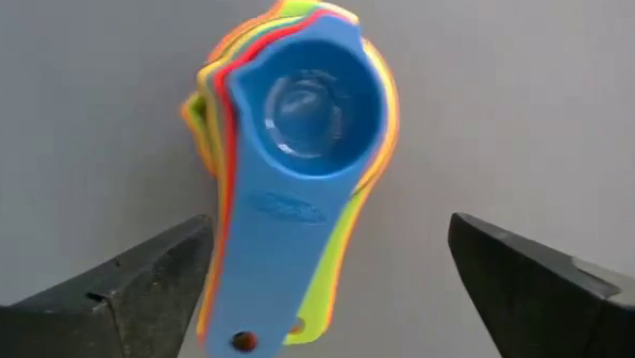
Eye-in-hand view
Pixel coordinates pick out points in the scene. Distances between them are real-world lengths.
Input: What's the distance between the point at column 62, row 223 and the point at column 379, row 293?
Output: 7.1 in
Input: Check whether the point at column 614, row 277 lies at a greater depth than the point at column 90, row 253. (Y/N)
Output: N
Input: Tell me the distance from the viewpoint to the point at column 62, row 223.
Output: 6.8 in
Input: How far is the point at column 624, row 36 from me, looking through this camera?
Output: 10.1 in
